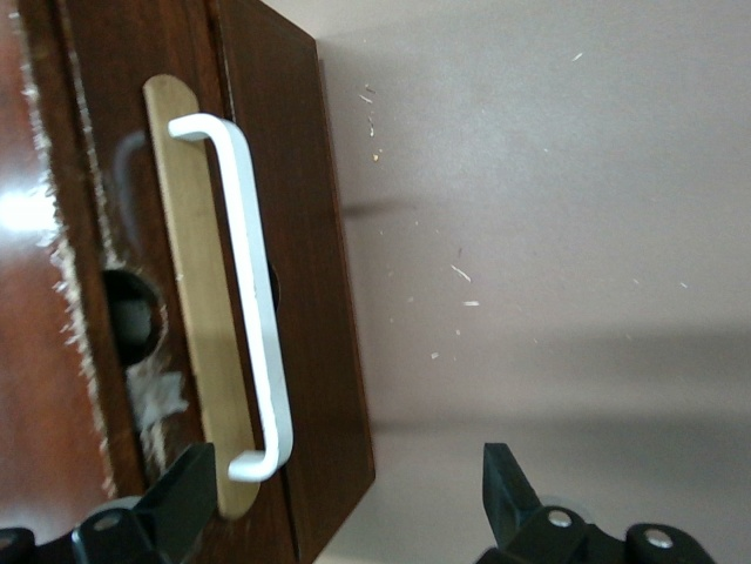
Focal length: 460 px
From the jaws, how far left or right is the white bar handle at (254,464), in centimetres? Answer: Left: 4.5 centimetres.
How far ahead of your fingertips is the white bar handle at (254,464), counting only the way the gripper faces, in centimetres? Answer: 3.4 centimetres.
